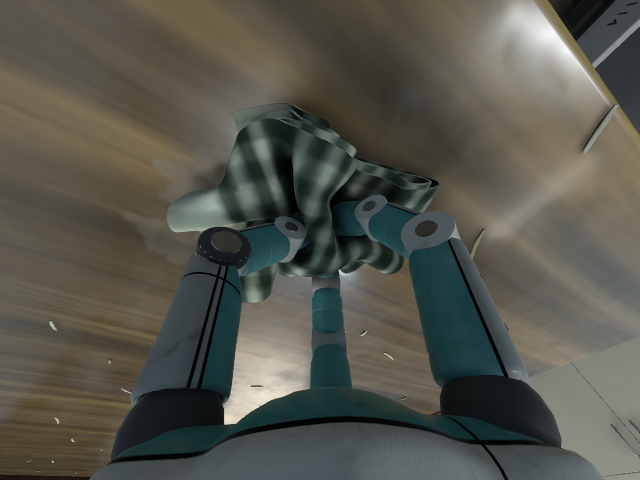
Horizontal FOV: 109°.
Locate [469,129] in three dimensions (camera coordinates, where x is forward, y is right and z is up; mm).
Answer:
(112, 73, 54)

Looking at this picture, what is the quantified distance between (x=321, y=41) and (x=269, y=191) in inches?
2.46

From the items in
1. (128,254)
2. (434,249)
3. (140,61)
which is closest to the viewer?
(434,249)

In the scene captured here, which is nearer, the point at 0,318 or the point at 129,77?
the point at 129,77

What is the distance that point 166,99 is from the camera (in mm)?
100

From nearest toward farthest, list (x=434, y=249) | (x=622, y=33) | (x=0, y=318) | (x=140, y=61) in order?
1. (x=434, y=249)
2. (x=140, y=61)
3. (x=0, y=318)
4. (x=622, y=33)

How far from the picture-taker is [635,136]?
4.58 inches

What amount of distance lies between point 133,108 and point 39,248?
0.419 ft

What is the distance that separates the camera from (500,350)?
4.6 cm

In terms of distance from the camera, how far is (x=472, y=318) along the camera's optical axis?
5.2cm

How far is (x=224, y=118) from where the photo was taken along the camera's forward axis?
10.5 centimetres

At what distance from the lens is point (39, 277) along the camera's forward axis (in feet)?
0.541

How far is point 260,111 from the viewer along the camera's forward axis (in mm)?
103

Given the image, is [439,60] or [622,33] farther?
[622,33]

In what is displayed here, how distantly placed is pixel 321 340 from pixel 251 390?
0.265 metres

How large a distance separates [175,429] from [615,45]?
0.912 meters

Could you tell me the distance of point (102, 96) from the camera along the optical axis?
9.8 cm

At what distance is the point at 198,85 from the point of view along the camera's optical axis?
97 mm

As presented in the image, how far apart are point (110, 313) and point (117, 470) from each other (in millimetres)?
221

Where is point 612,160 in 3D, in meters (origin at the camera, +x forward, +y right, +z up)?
(0.124, 0.158, 0.043)

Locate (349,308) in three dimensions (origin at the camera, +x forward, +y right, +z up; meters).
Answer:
(0.201, 0.026, -0.060)

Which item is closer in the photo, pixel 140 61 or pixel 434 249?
pixel 434 249

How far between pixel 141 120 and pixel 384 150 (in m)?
0.116
